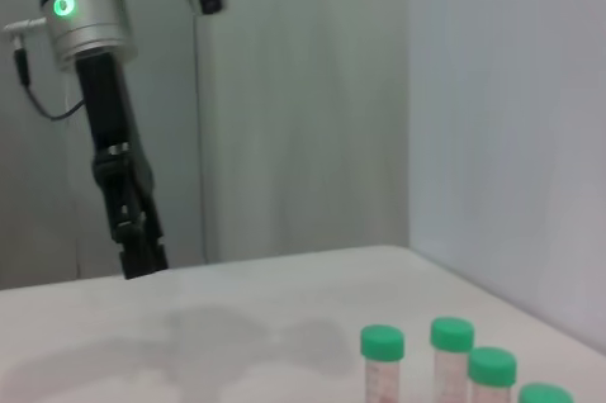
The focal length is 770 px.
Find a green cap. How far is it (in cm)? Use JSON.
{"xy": [380, 341], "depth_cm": 38.3}
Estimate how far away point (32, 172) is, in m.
2.224
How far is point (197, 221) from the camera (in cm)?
232.1
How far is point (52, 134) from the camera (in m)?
2.229
